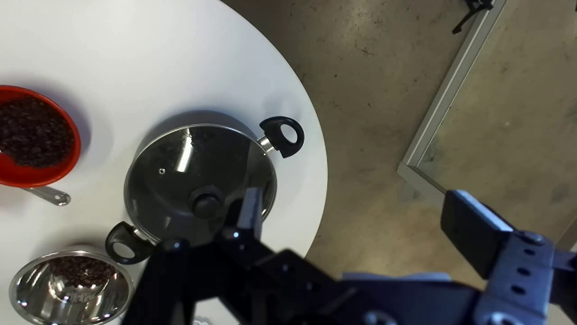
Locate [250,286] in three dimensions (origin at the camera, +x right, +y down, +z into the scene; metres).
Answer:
(-0.011, 0.038, 0.100)

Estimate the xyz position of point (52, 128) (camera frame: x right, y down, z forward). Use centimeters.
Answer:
(-36.3, -5.2, 51.0)

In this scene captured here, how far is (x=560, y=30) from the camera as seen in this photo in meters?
1.64

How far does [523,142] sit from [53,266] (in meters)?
2.24

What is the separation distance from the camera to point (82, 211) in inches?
24.35

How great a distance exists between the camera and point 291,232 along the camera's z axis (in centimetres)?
78.2

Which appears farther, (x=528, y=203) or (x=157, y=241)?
(x=528, y=203)

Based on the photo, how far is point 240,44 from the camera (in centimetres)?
56.4

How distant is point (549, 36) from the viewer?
1.64m

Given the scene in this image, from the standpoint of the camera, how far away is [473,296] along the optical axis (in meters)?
0.09

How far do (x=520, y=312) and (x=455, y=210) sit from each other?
0.08 metres

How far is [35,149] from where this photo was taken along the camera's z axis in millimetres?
500

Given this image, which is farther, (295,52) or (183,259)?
(295,52)

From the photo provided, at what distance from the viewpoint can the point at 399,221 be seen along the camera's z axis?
200.7cm

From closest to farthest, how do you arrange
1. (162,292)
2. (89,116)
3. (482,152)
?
(162,292) < (89,116) < (482,152)

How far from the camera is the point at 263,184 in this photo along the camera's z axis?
0.58 metres

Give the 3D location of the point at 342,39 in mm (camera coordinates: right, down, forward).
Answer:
(235, -528, 1427)

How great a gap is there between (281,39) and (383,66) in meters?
0.51

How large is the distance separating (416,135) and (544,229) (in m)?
1.46

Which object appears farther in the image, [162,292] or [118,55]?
[118,55]

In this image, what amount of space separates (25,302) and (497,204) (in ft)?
7.72

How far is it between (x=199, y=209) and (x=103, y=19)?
319mm

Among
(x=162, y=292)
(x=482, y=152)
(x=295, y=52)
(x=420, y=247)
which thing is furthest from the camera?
(x=420, y=247)
